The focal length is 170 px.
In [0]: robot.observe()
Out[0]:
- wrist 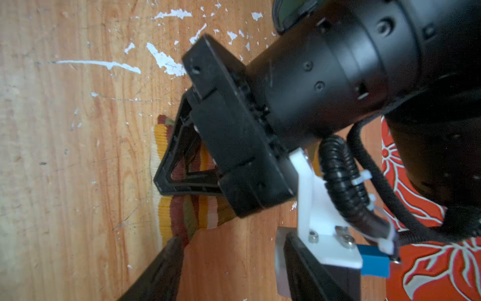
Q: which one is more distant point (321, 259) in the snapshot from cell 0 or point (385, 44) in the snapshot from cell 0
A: point (321, 259) in the snapshot from cell 0
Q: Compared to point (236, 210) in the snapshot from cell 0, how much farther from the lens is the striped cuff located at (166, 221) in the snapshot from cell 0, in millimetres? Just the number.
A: 57
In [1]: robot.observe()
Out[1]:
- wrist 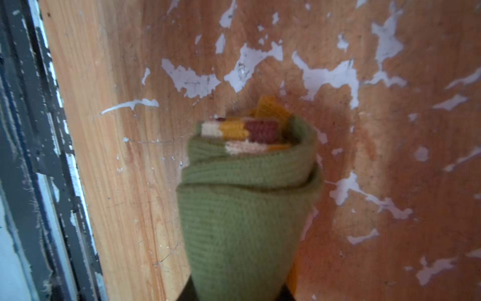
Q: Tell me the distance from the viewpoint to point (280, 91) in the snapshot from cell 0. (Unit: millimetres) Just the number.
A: 73
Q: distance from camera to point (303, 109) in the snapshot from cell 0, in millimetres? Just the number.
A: 73
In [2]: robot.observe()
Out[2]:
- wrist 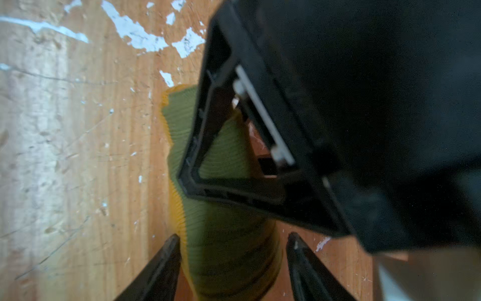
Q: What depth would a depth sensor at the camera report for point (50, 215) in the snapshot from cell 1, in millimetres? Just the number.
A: 170
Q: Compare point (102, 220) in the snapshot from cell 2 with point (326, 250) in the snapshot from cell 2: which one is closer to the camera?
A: point (102, 220) in the snapshot from cell 2
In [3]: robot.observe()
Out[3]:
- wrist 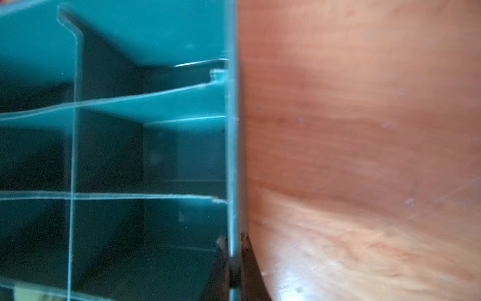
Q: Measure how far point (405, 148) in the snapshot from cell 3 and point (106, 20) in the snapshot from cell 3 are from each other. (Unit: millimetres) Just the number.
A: 232
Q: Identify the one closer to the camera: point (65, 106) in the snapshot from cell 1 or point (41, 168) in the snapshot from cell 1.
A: point (65, 106) in the snapshot from cell 1
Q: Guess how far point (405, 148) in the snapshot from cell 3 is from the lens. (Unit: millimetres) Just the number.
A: 119
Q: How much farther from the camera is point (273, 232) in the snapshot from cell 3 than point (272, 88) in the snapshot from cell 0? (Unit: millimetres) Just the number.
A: 72
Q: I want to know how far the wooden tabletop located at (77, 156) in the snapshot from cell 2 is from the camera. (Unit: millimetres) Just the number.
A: 94
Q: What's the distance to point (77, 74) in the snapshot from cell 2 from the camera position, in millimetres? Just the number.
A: 94
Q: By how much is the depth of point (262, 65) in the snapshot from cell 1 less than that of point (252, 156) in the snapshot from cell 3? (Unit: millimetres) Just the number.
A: 69
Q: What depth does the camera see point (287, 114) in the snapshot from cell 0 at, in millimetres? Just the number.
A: 74
